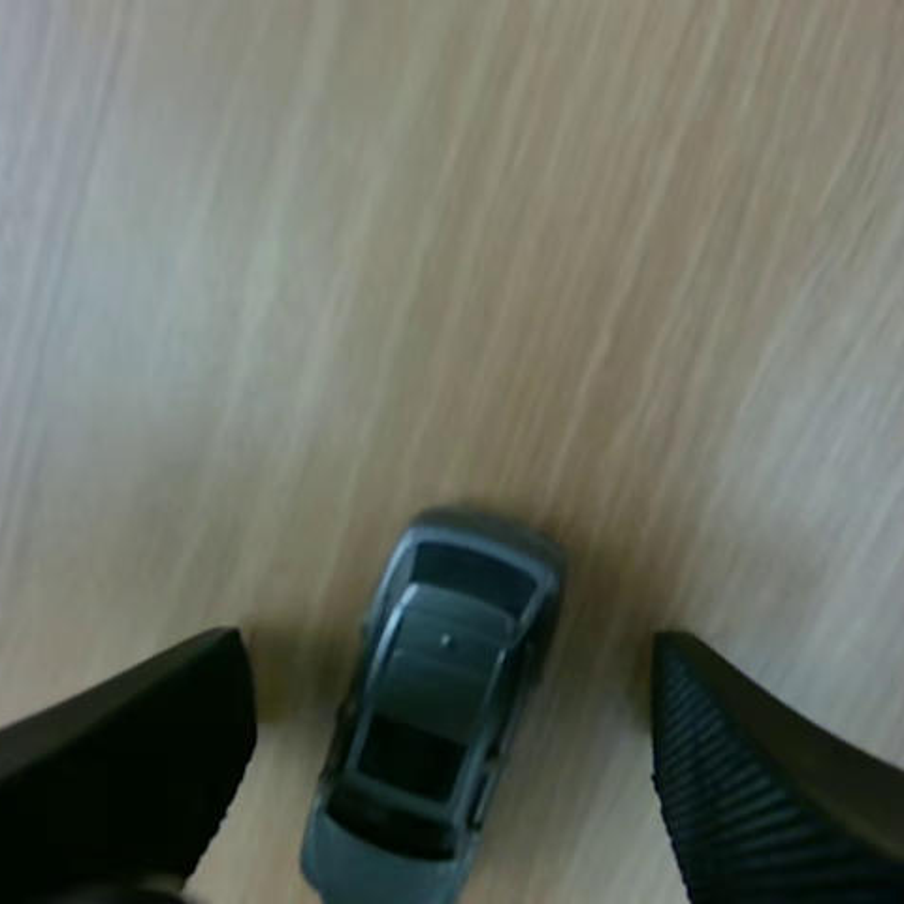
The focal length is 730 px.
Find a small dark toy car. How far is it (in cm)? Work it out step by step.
Position in the image: (464, 611)
Opposite edges: (350, 689), (509, 742)
Size in the image = √((509 - 350)² + (742 - 689)²) = 168 px
Physical size ≈ 2.3 cm
Depth = focal length × physical size / size in the image = 730 × 2.3 / 168 = 10.0 cm
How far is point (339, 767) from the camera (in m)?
0.10
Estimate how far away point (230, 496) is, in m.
0.12
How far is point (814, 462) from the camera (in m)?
0.11
